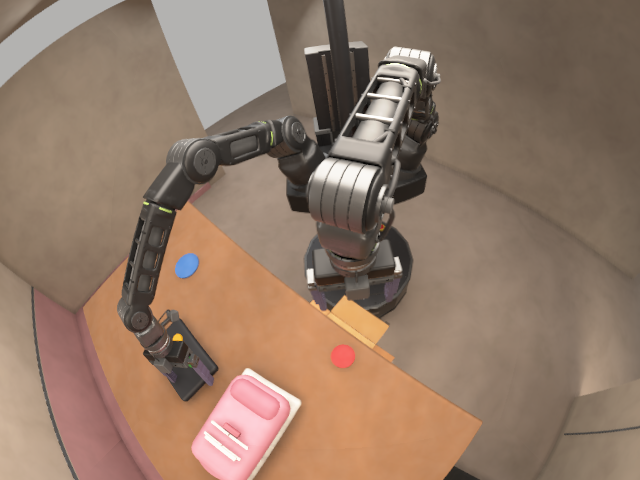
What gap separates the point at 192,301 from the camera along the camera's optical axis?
76.0 cm

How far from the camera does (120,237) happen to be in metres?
1.827

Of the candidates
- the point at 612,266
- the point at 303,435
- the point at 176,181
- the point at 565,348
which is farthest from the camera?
the point at 612,266

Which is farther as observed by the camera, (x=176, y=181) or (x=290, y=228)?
(x=290, y=228)

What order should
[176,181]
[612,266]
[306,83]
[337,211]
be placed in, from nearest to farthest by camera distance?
[337,211]
[176,181]
[612,266]
[306,83]

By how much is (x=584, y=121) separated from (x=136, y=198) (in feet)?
10.828

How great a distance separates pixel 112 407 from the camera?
116.8 centimetres

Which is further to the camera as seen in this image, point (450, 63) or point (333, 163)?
point (450, 63)

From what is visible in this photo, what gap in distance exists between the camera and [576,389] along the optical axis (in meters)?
0.887

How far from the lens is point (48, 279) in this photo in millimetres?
1345

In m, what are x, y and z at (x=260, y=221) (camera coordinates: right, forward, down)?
(-0.456, 2.001, -0.142)

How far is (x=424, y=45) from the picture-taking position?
1.421 meters

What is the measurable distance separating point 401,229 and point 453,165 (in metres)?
0.852

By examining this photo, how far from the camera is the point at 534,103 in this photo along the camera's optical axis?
1160 millimetres

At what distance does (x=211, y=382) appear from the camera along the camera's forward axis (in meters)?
0.569

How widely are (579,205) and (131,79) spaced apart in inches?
133.45

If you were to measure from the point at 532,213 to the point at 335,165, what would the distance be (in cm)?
223.0

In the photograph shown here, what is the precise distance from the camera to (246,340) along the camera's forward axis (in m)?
0.668

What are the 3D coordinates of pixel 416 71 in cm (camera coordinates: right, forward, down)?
(13.6, 30.6, -23.7)

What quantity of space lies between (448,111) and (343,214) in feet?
6.537

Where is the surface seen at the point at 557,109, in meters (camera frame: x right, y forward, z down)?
(1.500, 1.056, -0.824)

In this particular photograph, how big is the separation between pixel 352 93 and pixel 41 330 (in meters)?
2.357
